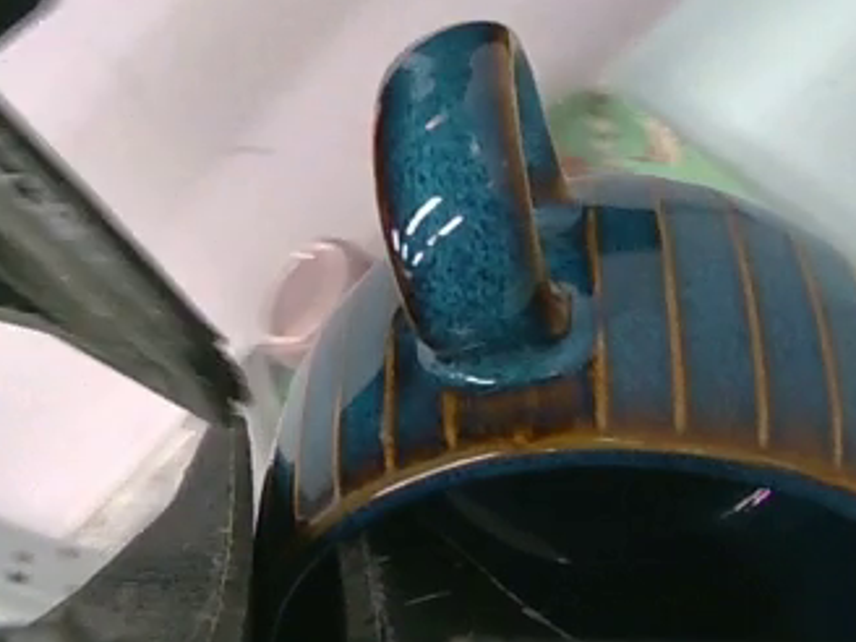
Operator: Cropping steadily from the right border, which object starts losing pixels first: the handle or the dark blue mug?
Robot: the dark blue mug
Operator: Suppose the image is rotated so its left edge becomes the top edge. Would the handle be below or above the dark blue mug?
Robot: above
